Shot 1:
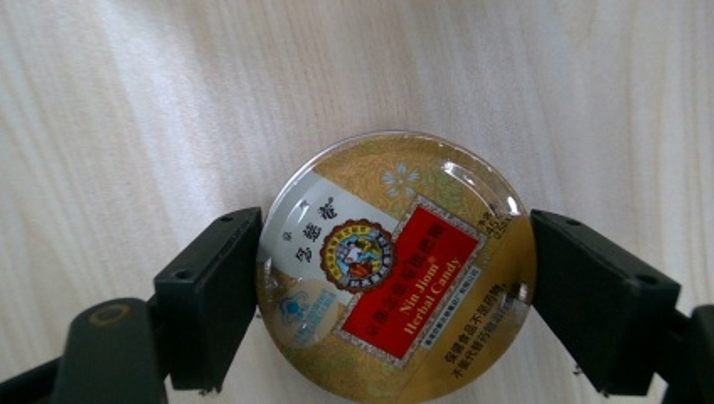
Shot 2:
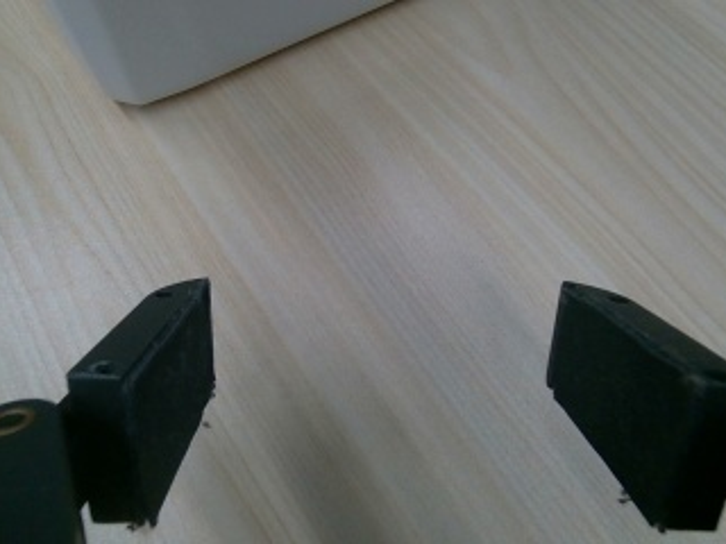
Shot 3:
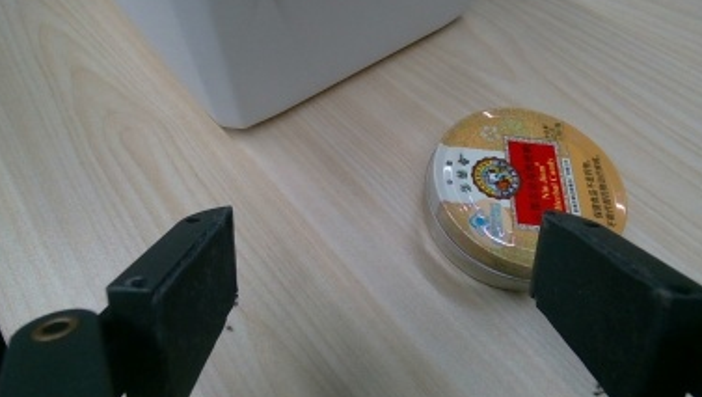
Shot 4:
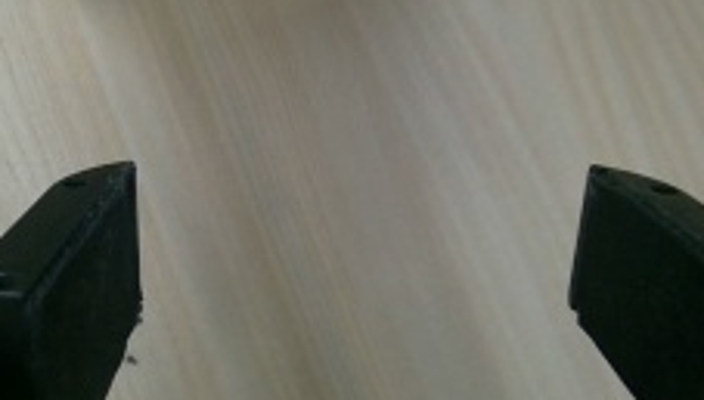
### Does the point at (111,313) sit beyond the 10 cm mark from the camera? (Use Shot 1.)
no

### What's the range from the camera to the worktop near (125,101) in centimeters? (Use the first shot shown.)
The worktop near (125,101) sits about 10.2 cm away.

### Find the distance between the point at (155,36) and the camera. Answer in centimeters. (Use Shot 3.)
Close to 17.7 cm.

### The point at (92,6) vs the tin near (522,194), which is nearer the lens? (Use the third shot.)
That's the tin near (522,194).

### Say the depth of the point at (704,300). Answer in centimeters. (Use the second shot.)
The depth is 17.9 cm.

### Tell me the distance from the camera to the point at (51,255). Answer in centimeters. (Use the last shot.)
The point at (51,255) sits about 7.0 cm away.

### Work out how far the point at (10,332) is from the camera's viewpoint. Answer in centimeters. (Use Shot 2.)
Roughly 13.5 cm.

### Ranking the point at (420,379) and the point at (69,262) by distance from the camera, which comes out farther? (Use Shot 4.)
Probably the point at (420,379).

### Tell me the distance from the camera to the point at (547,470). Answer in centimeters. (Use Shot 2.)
I'd say 14.8 cm.

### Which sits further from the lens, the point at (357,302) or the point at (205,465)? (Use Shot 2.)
The point at (357,302) sits farther back.

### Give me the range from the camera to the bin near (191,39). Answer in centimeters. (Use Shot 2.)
14.8 cm, roughly.

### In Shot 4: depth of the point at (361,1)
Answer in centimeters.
21.7 cm or so.

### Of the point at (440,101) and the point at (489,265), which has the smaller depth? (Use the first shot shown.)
The point at (489,265) is in front.

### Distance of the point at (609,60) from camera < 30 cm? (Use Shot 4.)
yes

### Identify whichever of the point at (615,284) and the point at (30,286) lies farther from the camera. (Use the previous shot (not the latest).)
The point at (30,286) is the more distant one.

